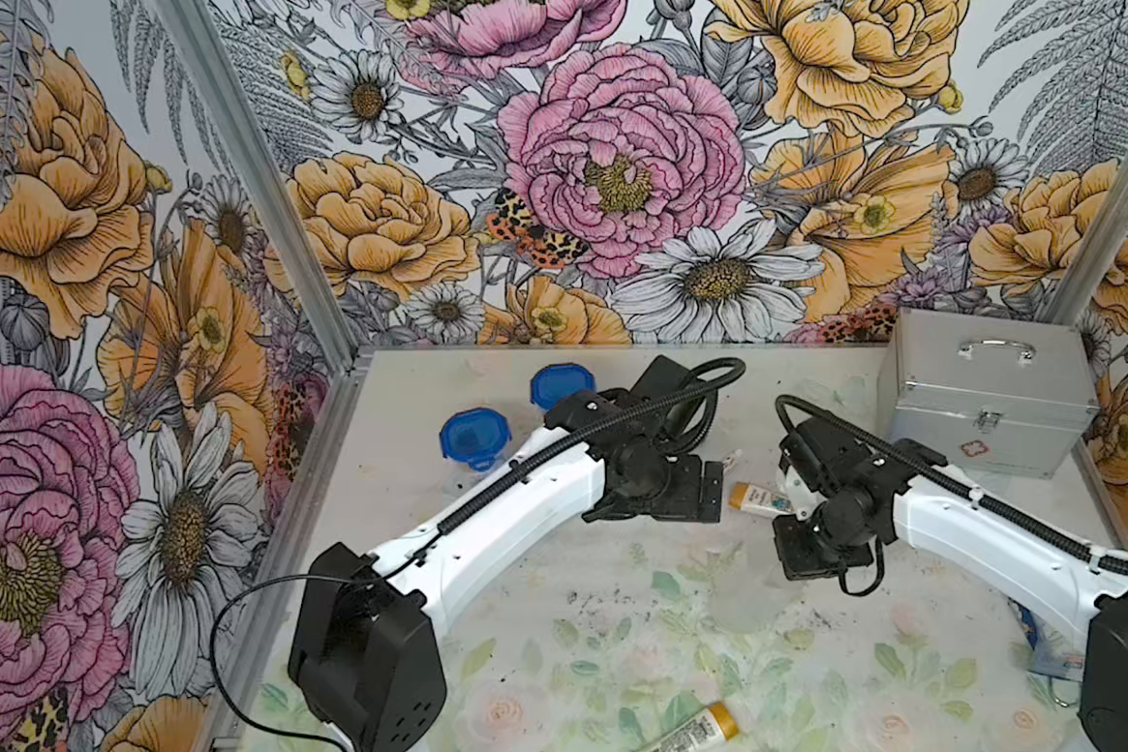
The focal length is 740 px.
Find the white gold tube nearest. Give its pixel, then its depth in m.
(716, 725), 0.826 m
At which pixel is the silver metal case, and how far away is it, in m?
(1017, 396), 0.984 m
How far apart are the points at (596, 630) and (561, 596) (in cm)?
6.8
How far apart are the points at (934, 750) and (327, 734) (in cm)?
65.3
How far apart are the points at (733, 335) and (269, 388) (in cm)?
72.3
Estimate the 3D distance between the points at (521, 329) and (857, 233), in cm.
56.8
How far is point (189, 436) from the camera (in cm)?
87.7
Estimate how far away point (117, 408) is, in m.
0.757
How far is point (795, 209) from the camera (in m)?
1.075
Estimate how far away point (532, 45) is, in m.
0.900
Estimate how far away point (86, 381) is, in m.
0.719
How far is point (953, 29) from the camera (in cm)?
88.8
